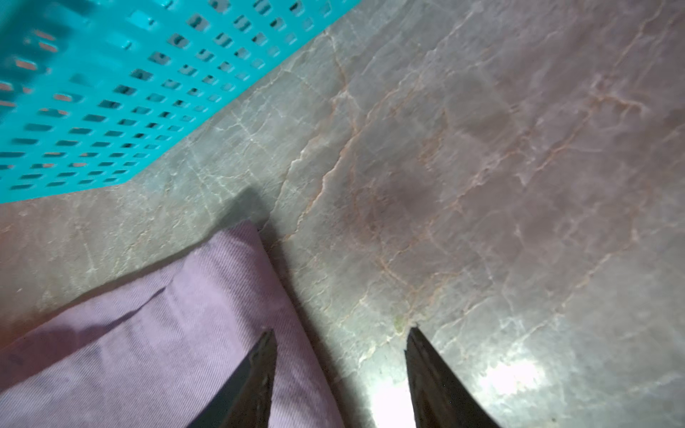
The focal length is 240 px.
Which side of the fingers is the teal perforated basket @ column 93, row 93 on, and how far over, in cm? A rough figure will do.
left: 9 cm

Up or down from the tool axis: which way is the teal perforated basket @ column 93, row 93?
up

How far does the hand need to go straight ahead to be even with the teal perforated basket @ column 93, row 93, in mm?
37 mm

